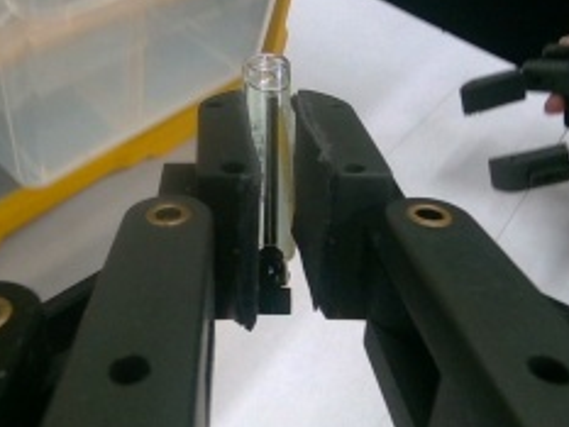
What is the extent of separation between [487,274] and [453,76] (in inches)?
18.26

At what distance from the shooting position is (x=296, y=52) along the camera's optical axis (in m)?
0.46

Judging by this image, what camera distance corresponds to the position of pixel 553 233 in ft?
1.25

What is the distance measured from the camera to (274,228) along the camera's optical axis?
0.353 ft

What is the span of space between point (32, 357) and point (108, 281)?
0.01 metres

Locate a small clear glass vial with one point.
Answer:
(272, 150)

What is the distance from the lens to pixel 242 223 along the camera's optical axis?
87mm

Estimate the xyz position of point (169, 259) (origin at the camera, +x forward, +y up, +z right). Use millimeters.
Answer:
(68, -6, -15)

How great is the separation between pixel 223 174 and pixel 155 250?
1.9 cm

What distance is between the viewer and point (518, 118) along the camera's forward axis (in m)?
0.47

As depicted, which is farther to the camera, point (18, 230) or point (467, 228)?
point (18, 230)

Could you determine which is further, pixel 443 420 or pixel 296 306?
pixel 296 306

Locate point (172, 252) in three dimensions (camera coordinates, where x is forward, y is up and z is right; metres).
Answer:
(0.070, -0.005, -0.015)

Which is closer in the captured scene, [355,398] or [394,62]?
[355,398]

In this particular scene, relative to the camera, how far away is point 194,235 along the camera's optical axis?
0.07 meters

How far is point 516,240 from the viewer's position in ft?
1.21

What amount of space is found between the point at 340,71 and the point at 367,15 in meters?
0.12

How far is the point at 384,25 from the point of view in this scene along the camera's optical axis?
53.4cm
